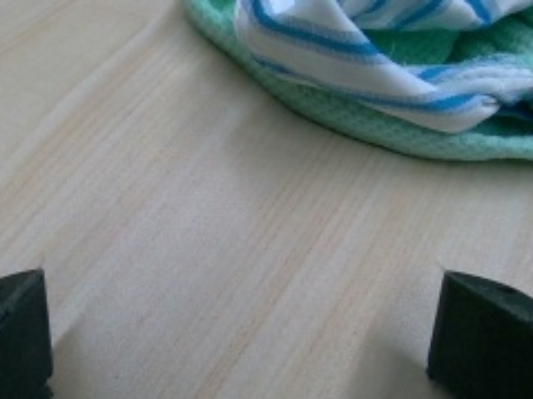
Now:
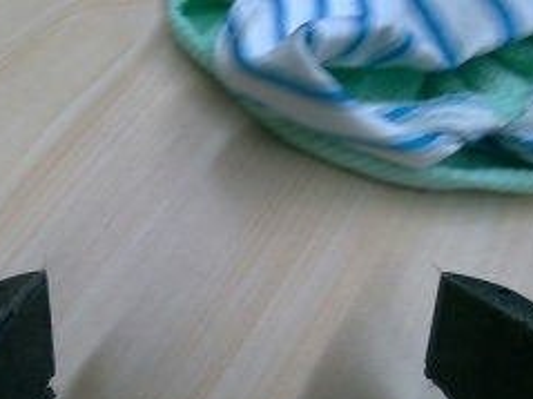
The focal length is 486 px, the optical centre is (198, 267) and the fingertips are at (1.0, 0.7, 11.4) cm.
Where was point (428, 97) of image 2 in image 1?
[459, 61]
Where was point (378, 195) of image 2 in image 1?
[405, 168]
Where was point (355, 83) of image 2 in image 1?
[383, 45]
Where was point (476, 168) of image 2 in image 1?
[511, 135]
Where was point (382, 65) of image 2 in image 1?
[411, 26]
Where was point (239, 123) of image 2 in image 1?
[257, 99]
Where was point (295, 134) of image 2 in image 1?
[316, 105]
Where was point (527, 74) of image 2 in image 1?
out of view
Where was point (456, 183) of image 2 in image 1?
[491, 151]
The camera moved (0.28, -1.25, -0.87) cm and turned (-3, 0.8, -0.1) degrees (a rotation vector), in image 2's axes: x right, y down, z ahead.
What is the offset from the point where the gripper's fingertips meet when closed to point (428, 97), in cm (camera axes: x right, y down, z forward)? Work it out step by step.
Match in image 1: (459, 61)
Lens distortion: small
Without the rotation = (459, 61) rotated by (3, -0.8, 0.1) degrees = (457, 32)
Shift in y = 32 − 97 = -65 px
Pixels from centre = 32 − 267 = -235 px
Depth = (focal length × move down − pixels from centre × move ahead) ÷ shift = (486 × (-1.25) − (-235) × (-0.87)) ÷ (-65) = (-607.5 − 204.45) ÷ (-65) = -811.95 ÷ (-65) = 12.5 cm
Right of the camera = (x − centre x) × depth ÷ focal length = (428 − 198) × 12.5 ÷ 486 = 5.9 cm
Down from the camera = (y − centre y) × depth ÷ focal length = (97 − 267) × 12.5 ÷ 486 = -4.4 cm
Offset = (right, down, depth) − fingertips = (5.9, -4.4, 12.5) − (1.0, 0.7, 11.4) = (4.9, -5.1, 1.1) cm
Between the fingers? no
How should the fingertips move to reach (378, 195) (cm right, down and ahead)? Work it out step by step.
Match in image 1: (405, 168)
Lens distortion: small
Without the rotation = (405, 168) rotated by (3, -0.8, 0.1) degrees = (400, 142)
Shift in y = 142 − 195 = -53 px
Pixels from centre = 142 − 267 = -125 px
Depth = (focal length × move down − pixels from centre × move ahead) ÷ shift = (486 × (-1.25) − (-125) × (-0.87)) ÷ (-53) = (-607.5 − 108.75) ÷ (-53) = -716.25 ÷ (-53) = 13.5 cm
Right of the camera = (x − centre x) × depth ÷ focal length = (378 − 198) × 13.5 ÷ 486 = 5.0 cm
Down from the camera = (y − centre y) × depth ÷ focal length = (195 − 267) × 13.5 ÷ 486 = -2.0 cm
Offset = (right, down, depth) − fingertips = (5.0, -2.0, 13.5) − (1.0, 0.7, 11.4) = (4.0, -2.7, 2.1) cm
Between the fingers? no
